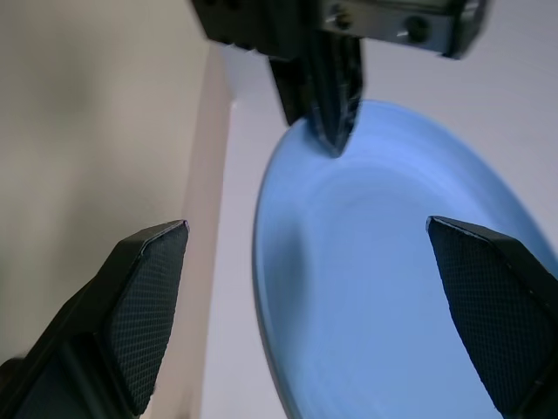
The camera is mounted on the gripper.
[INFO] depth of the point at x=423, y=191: 198 mm
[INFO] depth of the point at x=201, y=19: 118 mm
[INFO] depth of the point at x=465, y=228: 88 mm
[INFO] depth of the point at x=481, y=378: 77 mm
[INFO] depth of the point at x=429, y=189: 201 mm
